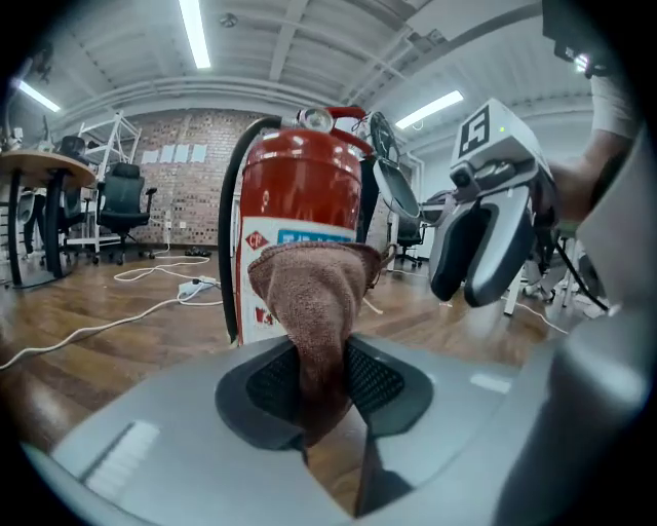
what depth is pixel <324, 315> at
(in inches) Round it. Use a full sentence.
The z-distance from the camera to pixel <324, 315> is 3 in.
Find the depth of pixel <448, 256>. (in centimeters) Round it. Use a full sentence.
The camera is separated from pixel <448, 256> by 12 cm.
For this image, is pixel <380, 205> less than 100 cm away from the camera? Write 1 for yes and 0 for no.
0
